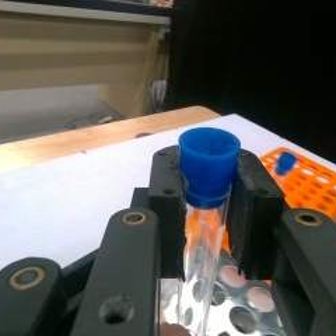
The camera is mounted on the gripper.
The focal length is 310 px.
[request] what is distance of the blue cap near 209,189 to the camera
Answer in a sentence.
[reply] The blue cap near 209,189 lies at roughly 96 mm from the camera.
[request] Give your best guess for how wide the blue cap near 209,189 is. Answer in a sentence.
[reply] The width across the blue cap near 209,189 works out to 18 mm.
